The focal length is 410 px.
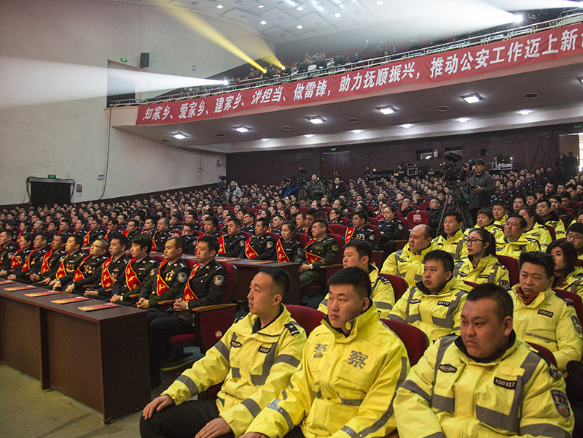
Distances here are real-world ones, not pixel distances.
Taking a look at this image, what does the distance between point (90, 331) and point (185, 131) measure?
1057cm

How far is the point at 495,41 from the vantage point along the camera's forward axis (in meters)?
6.65

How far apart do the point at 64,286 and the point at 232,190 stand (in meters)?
7.41

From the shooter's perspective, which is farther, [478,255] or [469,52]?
[469,52]

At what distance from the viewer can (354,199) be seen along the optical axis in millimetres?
9227

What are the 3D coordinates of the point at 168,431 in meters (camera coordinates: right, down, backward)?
(-0.46, 0.80, -1.53)

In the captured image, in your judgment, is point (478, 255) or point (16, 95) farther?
point (16, 95)

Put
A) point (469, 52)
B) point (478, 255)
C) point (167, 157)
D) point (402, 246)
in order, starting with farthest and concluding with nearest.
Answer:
1. point (167, 157)
2. point (469, 52)
3. point (402, 246)
4. point (478, 255)

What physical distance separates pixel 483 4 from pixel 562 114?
4.61 metres

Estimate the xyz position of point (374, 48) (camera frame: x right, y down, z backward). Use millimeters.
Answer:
(2549, -5244, -12492)

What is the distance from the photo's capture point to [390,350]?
136 centimetres

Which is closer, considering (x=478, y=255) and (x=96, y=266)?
(x=478, y=255)

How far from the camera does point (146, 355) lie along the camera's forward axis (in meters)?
2.26

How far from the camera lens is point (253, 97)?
9.54 metres

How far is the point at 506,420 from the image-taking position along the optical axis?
3.76ft

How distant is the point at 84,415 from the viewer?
2184 millimetres

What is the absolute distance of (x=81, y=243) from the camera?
14.0 ft

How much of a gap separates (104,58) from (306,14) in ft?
22.0

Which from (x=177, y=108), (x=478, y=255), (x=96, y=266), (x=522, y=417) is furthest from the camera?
(x=177, y=108)

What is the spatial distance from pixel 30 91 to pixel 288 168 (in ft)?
26.8

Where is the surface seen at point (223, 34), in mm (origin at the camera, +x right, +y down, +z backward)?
(-2524, -6817, -15016)

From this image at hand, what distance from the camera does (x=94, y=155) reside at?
1208 cm

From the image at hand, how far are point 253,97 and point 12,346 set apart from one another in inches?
304
